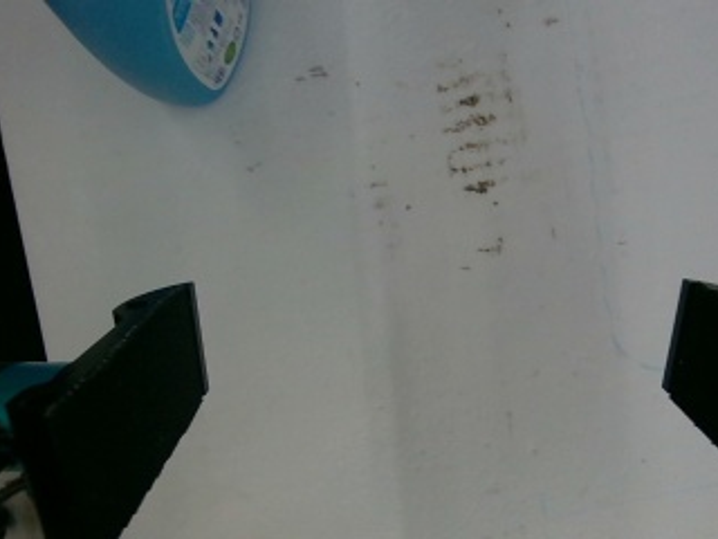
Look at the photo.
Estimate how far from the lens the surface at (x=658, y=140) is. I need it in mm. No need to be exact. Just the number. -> 257
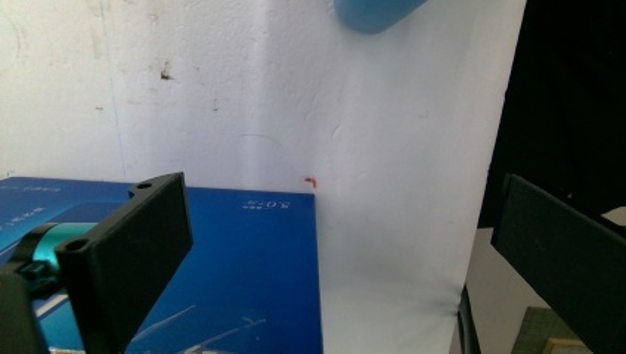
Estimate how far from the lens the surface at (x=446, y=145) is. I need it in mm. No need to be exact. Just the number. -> 255
